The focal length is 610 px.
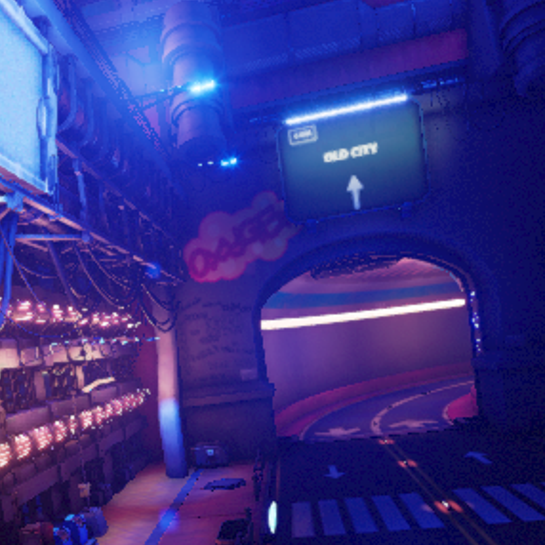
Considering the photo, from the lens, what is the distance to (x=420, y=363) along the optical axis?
7103 cm

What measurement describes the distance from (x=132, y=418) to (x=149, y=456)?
3.16 meters

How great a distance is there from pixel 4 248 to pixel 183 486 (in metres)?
18.5

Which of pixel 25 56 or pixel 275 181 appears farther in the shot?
pixel 275 181

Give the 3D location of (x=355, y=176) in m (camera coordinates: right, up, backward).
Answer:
(4.14, 4.89, -36.17)

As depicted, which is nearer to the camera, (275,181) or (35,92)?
(35,92)

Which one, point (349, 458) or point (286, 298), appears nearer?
point (349, 458)

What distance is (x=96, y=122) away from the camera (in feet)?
63.0

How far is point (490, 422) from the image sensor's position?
37455 mm

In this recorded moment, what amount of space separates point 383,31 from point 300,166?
930 centimetres

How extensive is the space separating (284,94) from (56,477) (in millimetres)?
26804

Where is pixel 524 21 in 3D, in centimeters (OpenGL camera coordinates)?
(1125, 1119, -3371)

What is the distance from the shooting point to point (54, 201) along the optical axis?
50.7ft

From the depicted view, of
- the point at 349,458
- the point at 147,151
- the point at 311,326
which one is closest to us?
the point at 147,151

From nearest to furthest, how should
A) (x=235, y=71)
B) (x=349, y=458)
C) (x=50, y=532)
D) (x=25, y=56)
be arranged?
(x=25, y=56)
(x=50, y=532)
(x=349, y=458)
(x=235, y=71)

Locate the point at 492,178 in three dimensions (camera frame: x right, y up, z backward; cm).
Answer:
(1125, 455, -3666)

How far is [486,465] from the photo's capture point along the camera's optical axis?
93.8ft

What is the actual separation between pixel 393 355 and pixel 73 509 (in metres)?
49.2

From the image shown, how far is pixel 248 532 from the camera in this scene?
1829 cm

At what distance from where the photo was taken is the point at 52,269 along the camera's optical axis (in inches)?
1082

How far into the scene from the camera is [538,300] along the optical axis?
35.9 m

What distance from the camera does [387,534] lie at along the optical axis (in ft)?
66.2

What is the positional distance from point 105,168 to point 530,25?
22463mm
